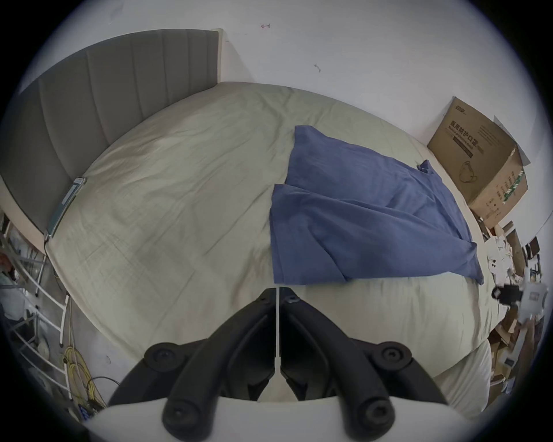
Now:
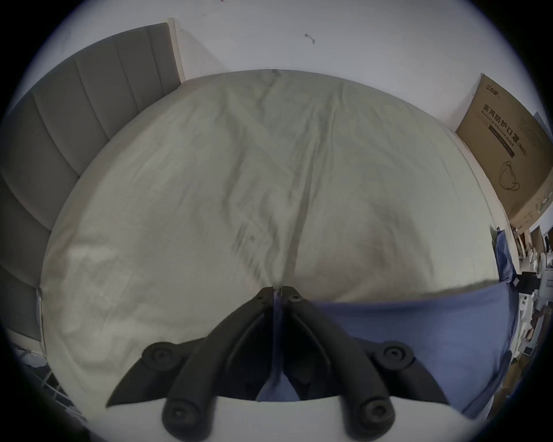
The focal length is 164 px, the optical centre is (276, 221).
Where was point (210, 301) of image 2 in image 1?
[274, 150]
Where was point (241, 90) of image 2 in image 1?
[271, 97]
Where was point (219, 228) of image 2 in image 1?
[276, 136]
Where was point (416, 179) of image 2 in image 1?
[362, 144]
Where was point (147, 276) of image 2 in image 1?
[242, 143]
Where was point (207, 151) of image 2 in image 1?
[264, 118]
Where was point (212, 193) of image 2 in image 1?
[271, 128]
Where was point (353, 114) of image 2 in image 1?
[334, 118]
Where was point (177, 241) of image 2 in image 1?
[258, 137]
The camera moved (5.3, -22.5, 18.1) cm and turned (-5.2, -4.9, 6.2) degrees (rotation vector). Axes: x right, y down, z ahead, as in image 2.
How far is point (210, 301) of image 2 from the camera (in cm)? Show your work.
Same point in image 1: (274, 150)
Lens distortion: too large to triangulate
Depth ≈ 10.5 cm
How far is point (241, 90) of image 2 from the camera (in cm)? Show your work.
Same point in image 1: (271, 97)
Lens distortion: too large to triangulate
Depth ≈ 31.1 cm
